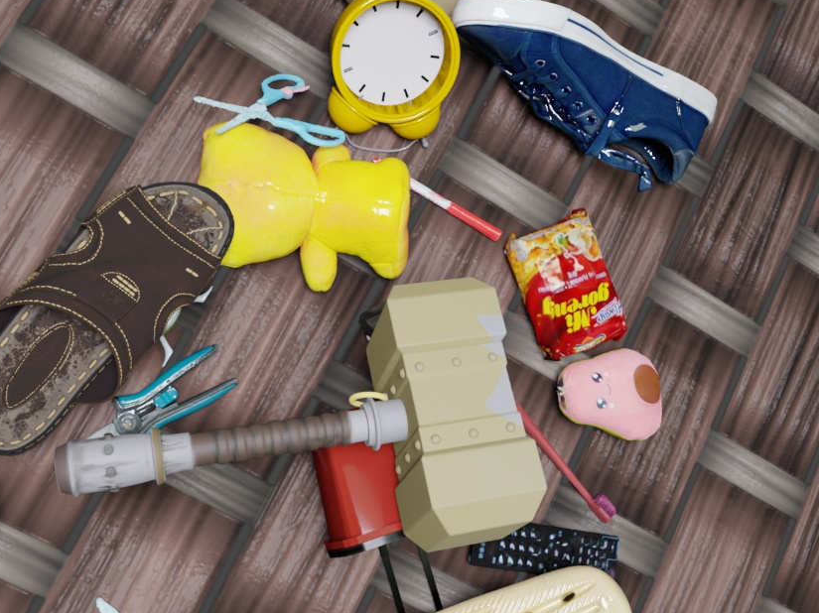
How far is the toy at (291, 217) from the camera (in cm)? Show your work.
Opposite edges: (197, 182), (408, 234)
True span across the line of sight ~ 18.8 cm
Apparent span = sqrt((408 - 197)**2 + (234 - 182)**2) = 217 px
Focal length ~ 910 px
Distance = focal length * true span / apparent span = 910 * 18.8 / 217 = 78.8 cm
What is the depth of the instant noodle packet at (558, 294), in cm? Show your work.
Opposite edges: (543, 228), (588, 350)
True span across the line of sight ~ 12.5 cm
Apparent span = sqrt((588 - 543)**2 + (350 - 228)**2) = 130 px
Distance = focal length * true span / apparent span = 910 * 12.5 / 130 = 87.5 cm
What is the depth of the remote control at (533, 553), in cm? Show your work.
Opposite edges: (469, 547), (615, 568)
True span across the line of sight ~ 13.9 cm
Apparent span = sqrt((615 - 469)**2 + (568 - 547)**2) = 148 px
Distance = focal length * true span / apparent span = 910 * 13.9 / 148 = 85.5 cm
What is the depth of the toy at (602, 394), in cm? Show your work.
Opposite edges: (555, 392), (661, 392)
True span across the line of sight ~ 10.1 cm
Apparent span = 661 - 555 = 106 px
Distance = focal length * true span / apparent span = 910 * 10.1 / 106 = 86.7 cm
